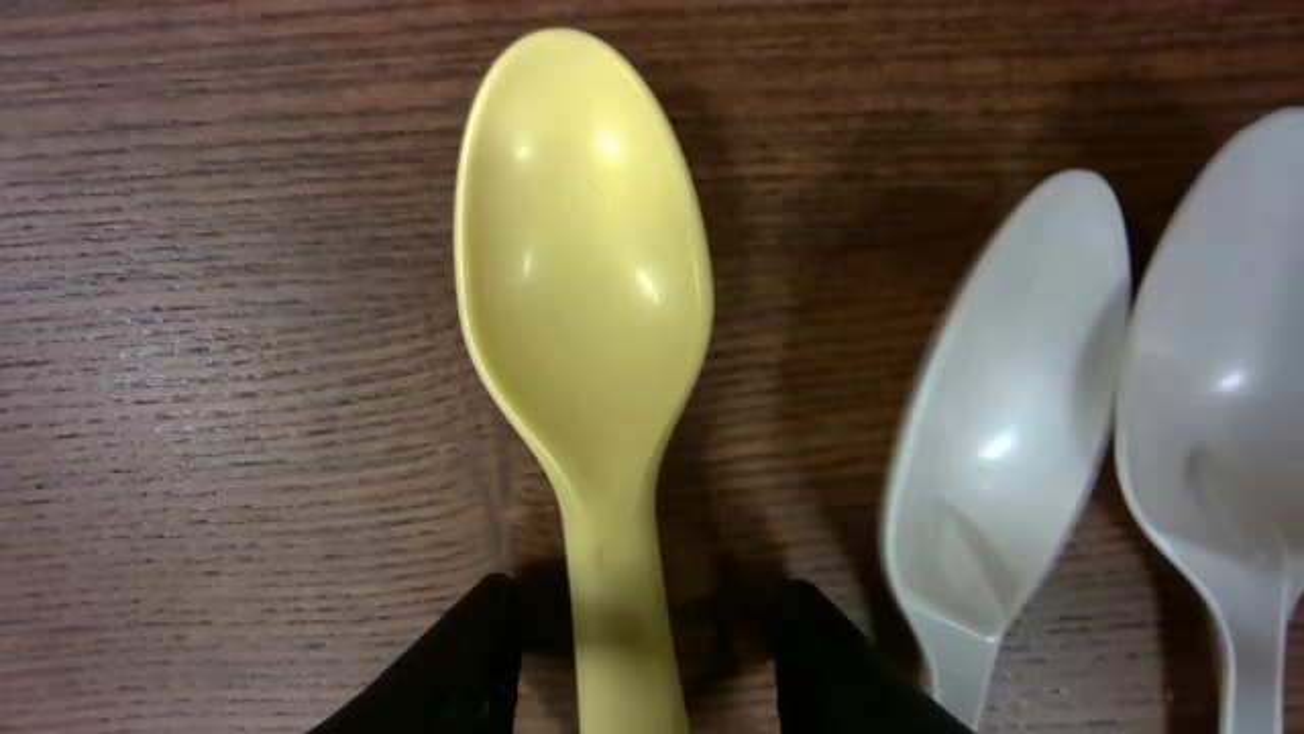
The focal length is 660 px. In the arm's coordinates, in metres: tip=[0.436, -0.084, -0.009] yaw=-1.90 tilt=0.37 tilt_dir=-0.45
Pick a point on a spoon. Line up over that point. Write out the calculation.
Spoon: at (1007, 416)
Spot straight below the gripper: (644, 607)
Offset right in the picture ≈ 0.049 m
Offset up in the picture ≈ 0.029 m
Picture right, in the arm's axes = (cos(yaw), sin(yaw)) = (cos(-1.90), sin(-1.90)) = (-0.323, -0.946)
Picture up, in the arm's axes = (-sin(yaw), cos(yaw)) = (0.946, -0.323)
Move = offset right * picture right + offset up * picture up = 0.049 * (-0.323, -0.946) + 0.029 * (0.946, -0.323) = (0.012, -0.056) m
New position = tip + move = (0.436, -0.084) + (0.012, -0.056) = (0.448, -0.140) m
Length of the move = sqrt(0.012^2 + (-0.056)^2) = 0.057 m
Lined up before moving (within 0.02 m)? 0.057 >= 0.02, so no
